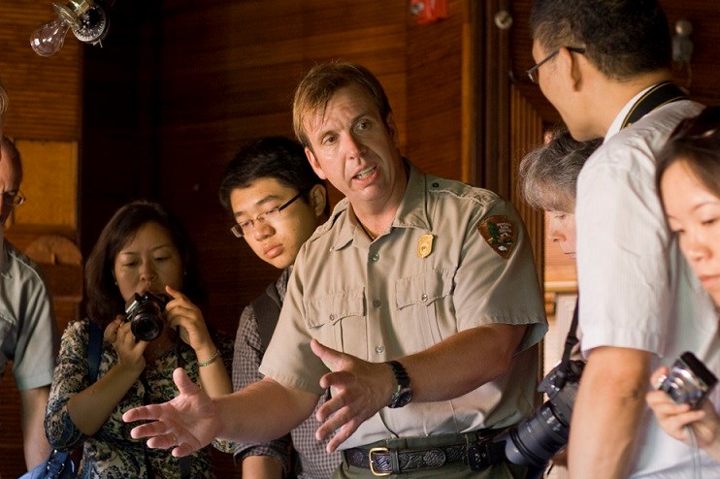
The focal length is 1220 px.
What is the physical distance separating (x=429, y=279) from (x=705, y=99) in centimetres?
265

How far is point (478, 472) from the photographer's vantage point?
97.0 inches

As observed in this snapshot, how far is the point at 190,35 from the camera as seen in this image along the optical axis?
5.86 metres

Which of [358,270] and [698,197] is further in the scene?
[358,270]

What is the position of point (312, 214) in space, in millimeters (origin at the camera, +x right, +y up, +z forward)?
(-127, 67, 3295)

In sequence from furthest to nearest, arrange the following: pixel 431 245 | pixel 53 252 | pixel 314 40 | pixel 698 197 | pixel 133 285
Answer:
pixel 314 40, pixel 53 252, pixel 133 285, pixel 431 245, pixel 698 197

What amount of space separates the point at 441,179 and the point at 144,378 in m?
1.05

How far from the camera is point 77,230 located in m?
4.64

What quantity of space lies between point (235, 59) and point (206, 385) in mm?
2734

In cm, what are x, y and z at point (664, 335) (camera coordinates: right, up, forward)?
(45, -14, 181)

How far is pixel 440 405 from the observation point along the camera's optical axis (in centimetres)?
247

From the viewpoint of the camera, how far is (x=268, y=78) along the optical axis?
5.58 metres

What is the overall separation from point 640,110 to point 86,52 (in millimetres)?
4367

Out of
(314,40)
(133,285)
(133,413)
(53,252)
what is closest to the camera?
(133,413)

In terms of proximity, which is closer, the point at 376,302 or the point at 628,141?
the point at 628,141

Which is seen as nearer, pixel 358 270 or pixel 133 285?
pixel 358 270

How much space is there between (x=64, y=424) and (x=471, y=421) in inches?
45.7

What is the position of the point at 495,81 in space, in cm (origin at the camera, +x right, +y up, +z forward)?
(50, 59, 458)

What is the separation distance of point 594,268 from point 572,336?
317 millimetres

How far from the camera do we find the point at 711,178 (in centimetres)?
169

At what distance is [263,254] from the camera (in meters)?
3.29

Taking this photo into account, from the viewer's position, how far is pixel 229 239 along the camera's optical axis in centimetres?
554

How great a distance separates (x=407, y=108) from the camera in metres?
5.01
